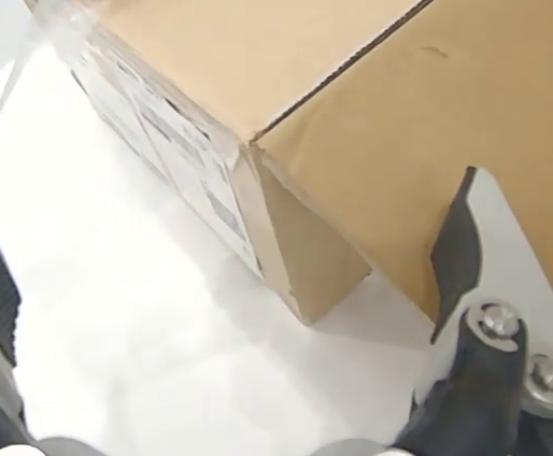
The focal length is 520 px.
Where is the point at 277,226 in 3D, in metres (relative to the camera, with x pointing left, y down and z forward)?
(0.000, -0.001, 0.186)

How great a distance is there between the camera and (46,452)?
64mm

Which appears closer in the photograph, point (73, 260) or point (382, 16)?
point (382, 16)

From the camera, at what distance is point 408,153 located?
140mm

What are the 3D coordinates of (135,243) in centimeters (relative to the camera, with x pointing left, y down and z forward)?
(8.8, 1.0, 32.0)

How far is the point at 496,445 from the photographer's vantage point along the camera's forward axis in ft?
0.253

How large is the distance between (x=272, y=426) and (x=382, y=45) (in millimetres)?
191

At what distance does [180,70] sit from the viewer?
16.2cm

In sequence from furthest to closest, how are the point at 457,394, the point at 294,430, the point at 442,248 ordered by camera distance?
the point at 294,430 → the point at 442,248 → the point at 457,394

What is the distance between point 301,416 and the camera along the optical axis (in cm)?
26.7

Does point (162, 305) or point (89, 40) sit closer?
point (89, 40)

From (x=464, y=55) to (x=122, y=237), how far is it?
238 millimetres

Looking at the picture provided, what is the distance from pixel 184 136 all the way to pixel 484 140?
10.3 cm

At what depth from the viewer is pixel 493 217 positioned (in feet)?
0.377

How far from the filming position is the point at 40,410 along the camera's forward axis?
281mm

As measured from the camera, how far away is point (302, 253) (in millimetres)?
215

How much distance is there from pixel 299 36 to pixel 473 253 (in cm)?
8.7

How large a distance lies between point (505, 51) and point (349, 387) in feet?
0.585

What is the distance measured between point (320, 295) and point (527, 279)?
0.538 feet

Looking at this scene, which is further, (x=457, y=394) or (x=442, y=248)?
(x=442, y=248)

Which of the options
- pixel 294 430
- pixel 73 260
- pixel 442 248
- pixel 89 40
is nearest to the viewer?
pixel 442 248

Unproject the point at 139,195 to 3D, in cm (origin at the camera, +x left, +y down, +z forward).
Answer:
(9.0, -2.1, 33.6)

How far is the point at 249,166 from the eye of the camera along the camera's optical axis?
156 mm
